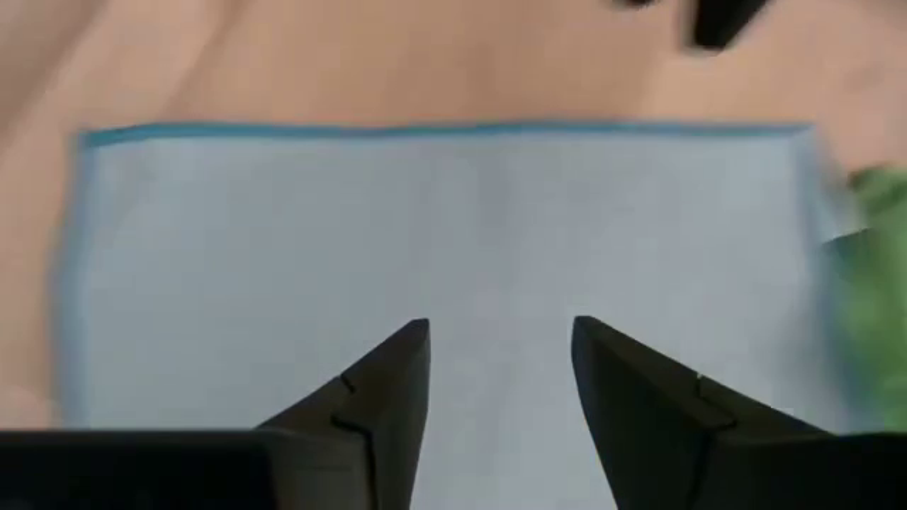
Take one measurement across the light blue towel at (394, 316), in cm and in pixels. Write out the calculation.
Actual size ≈ 35.3 cm
Opposite edges: (57, 316), (819, 316)
Size in pixels = 819 − 57 = 762 px
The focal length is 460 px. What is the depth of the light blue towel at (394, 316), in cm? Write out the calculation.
Depth = focal length × actual size ÷ size in pixels = 460 × 35.3 ÷ 762 = 21.3 cm
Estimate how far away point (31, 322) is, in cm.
17.9
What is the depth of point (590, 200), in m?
0.224
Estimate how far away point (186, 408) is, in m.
0.184
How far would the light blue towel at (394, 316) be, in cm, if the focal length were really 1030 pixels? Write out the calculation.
Depth = focal length × actual size ÷ size in pixels = 1030 × 35.3 ÷ 762 = 47.7 cm
